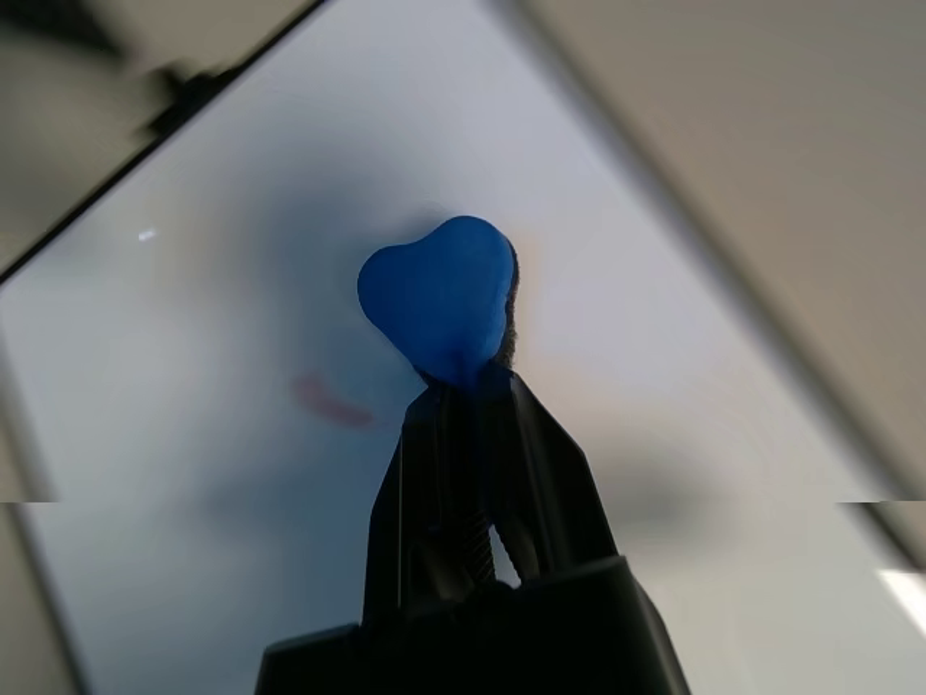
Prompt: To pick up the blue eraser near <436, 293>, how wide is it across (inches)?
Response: 1.5

